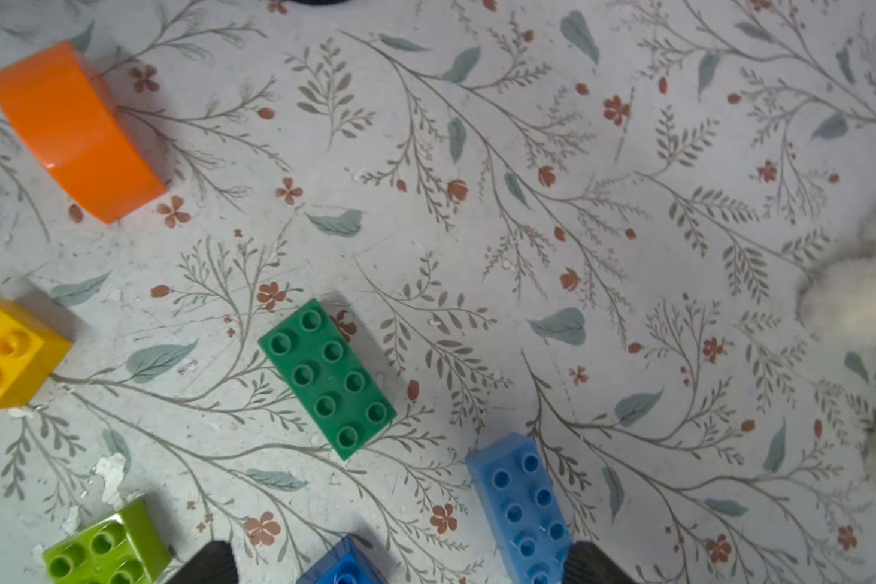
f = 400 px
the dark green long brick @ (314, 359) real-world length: 6 cm
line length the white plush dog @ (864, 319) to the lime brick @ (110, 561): 40 cm
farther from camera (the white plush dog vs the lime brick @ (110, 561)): The white plush dog
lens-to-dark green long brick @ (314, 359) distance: 18 cm
